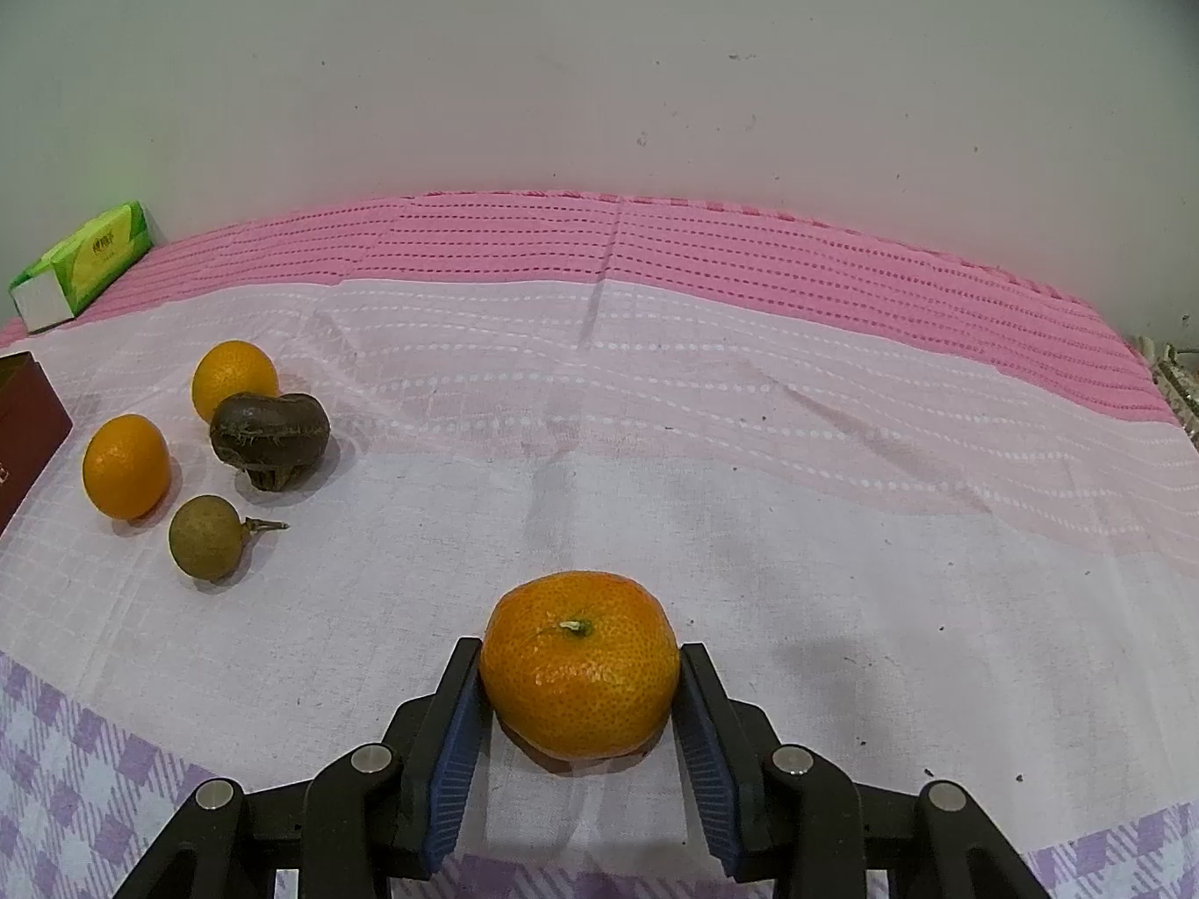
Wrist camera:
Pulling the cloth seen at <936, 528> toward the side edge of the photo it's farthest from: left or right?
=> left
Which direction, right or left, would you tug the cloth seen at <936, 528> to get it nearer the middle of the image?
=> left
